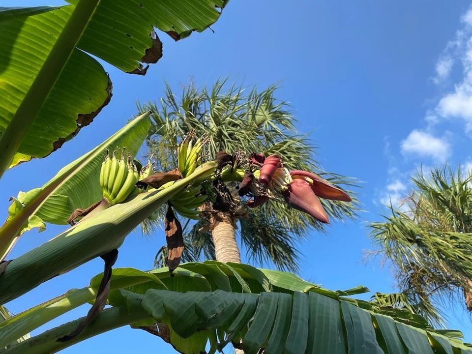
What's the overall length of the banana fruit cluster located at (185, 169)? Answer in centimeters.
26.4 cm.
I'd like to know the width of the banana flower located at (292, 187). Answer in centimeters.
9.7 cm.
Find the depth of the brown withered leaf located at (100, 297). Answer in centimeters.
140.0 cm.
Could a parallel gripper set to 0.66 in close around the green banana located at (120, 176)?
Nope.
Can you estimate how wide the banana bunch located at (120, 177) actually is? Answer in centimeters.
15.7 cm.
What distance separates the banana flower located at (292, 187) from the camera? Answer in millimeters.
1469 mm.
